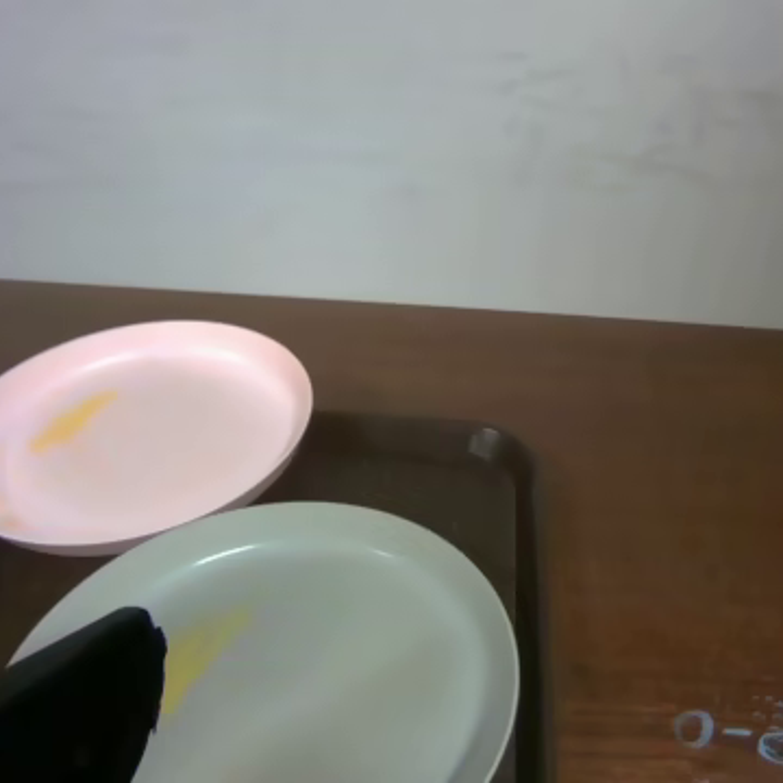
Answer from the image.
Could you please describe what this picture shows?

A pink plate and a pale grey-green plate, both with yellow smears, sit at a dark tray on a brown wooden surface in front of a pale wall, with a black gripper tip at the lower left.

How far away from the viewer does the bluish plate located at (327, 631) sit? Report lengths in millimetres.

I'd estimate 300 mm.

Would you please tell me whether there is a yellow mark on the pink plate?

Yes, there is a yellow mark on it.

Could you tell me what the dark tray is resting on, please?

A brown wooden surface.

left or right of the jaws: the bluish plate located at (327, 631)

The bluish plate located at (327, 631)? left.

